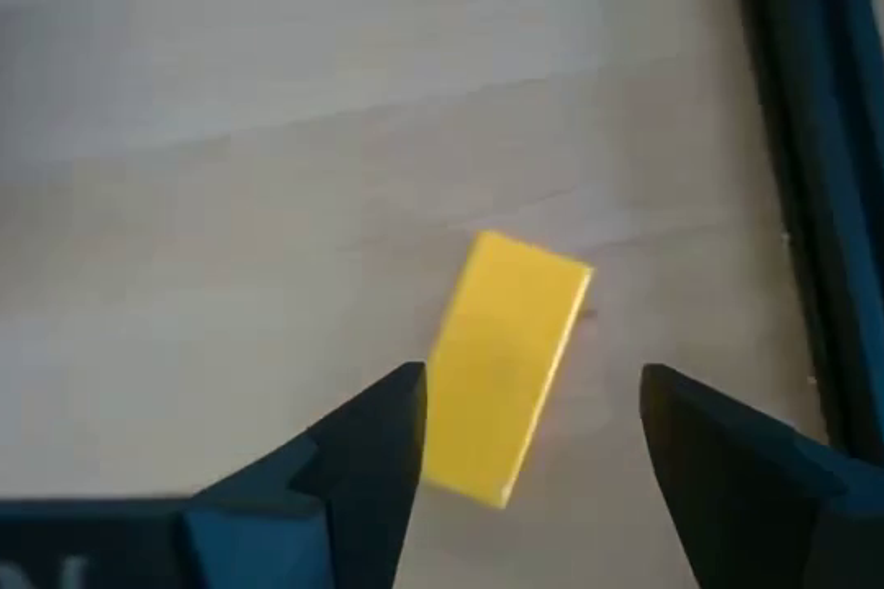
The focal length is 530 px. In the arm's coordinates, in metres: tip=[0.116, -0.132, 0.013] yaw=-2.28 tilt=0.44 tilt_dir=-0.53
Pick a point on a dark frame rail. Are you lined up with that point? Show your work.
Dark frame rail: pixel (845, 246)
Spot straight below the gripper: (540, 373)
Offset right in the picture ≈ 0.074 m
Offset up in the picture ≈ 0.031 m
Picture right, in the arm's axes = (cos(yaw), sin(yaw)) = (cos(-2.28), sin(-2.28)) = (-0.651, -0.759)
Picture up, in the arm's axes = (-sin(yaw), cos(yaw)) = (0.759, -0.651)
Move = offset right * picture right + offset up * picture up = 0.074 * (-0.651, -0.759) + 0.031 * (0.759, -0.651) = (-0.025, -0.076) m
Target = tip + move = (0.116, -0.132) + (-0.025, -0.076) = (0.091, -0.208) m
Length of the move = sqrt((-0.025)^2 + (-0.076)^2) = 0.080 m
Lined up (within 0.02 m)? 0.080 >= 0.02, so no
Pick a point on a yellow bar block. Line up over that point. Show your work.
Yellow bar block: pixel (505, 364)
Spot straight below the gripper: (540, 373)
Offset right in the picture ≈ -0.009 m
Offset up in the picture ≈ 0.003 m
Picture right, in the arm's axes = (cos(yaw), sin(yaw)) = (cos(-2.28), sin(-2.28)) = (-0.651, -0.759)
Picture up, in the arm's axes = (-sin(yaw), cos(yaw)) = (0.759, -0.651)
Move = offset right * picture right + offset up * picture up = -0.009 * (-0.651, -0.759) + 0.003 * (0.759, -0.651) = (0.008, 0.005) m
Target = tip + move = (0.116, -0.132) + (0.008, 0.005) = (0.124, -0.127) m
Length of the move = sqrt(0.008^2 + 0.005^2) = 0.009 m
Lined up before moving (within 0.02 m)? 0.009 < 0.02, so yes
